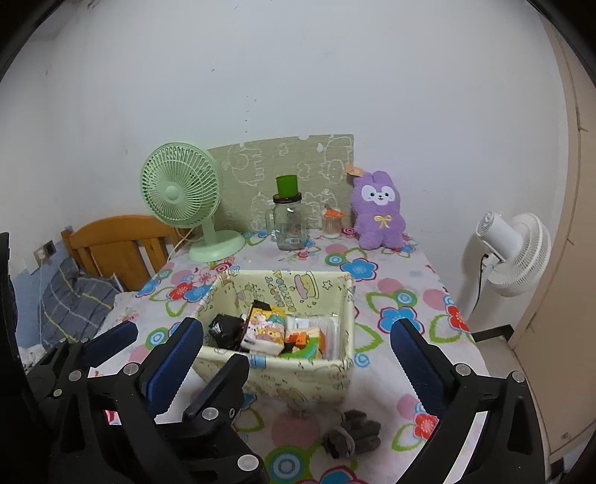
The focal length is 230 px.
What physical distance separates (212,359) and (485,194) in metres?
0.886

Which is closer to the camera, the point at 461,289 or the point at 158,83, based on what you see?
the point at 158,83

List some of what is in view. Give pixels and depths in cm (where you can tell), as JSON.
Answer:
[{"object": "white fan", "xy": [515, 253]}, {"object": "pale yellow fabric bin", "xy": [290, 376], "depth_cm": 20.8}, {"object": "purple plush rabbit", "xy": [378, 216], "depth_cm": 53.5}]

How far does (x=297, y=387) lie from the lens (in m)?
0.219

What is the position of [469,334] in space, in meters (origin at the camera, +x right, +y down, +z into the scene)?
(0.286, 0.132, 0.283)

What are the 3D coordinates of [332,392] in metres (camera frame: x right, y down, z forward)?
(0.039, 0.149, 0.215)

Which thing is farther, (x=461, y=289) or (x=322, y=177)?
(x=461, y=289)

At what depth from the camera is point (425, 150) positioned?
0.549 meters

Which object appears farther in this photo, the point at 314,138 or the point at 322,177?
the point at 322,177

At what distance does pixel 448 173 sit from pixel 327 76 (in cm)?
46.1

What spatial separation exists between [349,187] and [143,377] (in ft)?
2.161

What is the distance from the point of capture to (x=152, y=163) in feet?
1.374

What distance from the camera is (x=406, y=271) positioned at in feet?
1.515

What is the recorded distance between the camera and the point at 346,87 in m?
0.491

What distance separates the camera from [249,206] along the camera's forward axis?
69.3 centimetres

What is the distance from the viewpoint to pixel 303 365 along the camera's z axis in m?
0.193

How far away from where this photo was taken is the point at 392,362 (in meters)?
0.276

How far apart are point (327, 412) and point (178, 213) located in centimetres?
49.0
